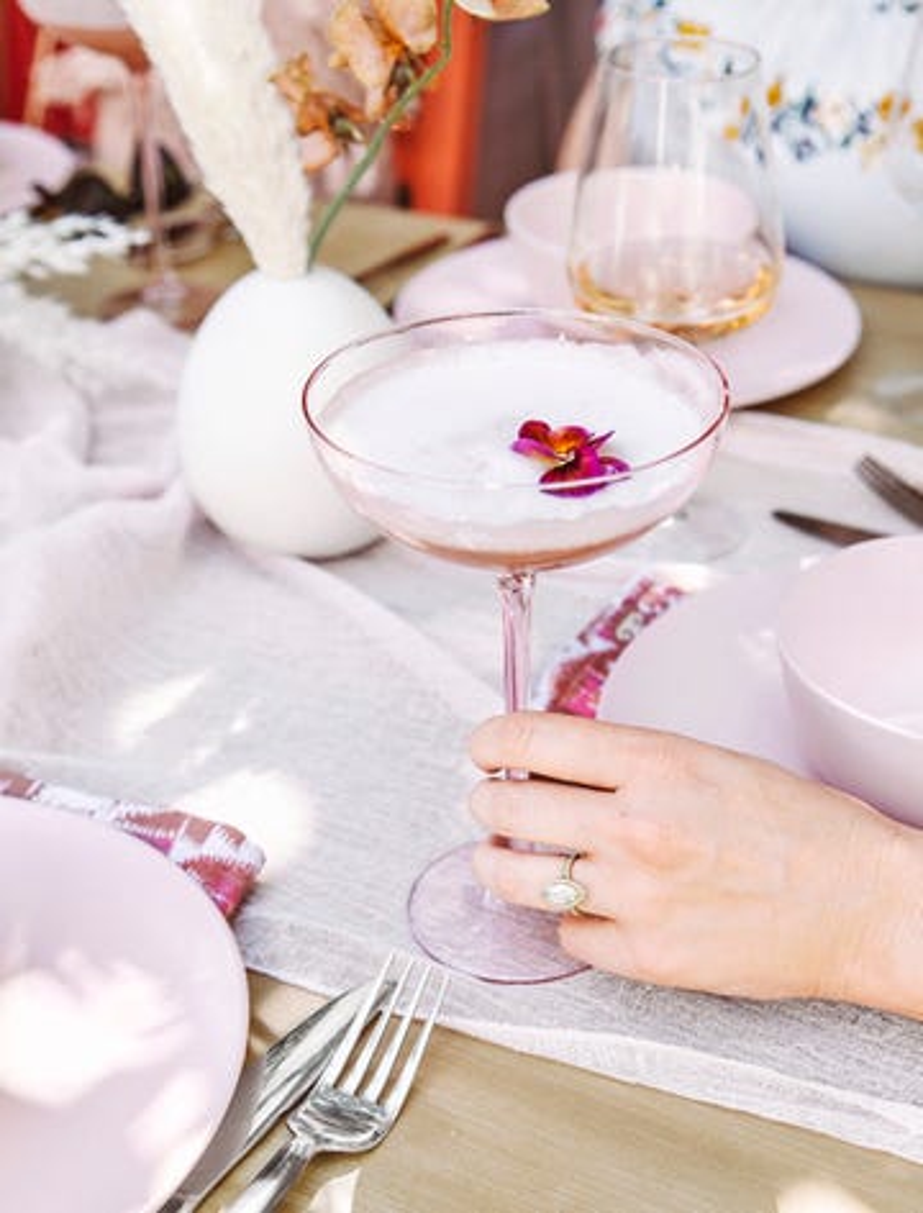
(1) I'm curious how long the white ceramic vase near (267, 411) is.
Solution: 9.7 cm
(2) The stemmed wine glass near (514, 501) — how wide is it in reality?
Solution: 10.2 cm
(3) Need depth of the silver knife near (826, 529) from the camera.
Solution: 92.3 cm
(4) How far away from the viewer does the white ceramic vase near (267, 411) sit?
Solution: 89.9 cm
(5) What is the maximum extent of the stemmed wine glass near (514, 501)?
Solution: 19.6 cm
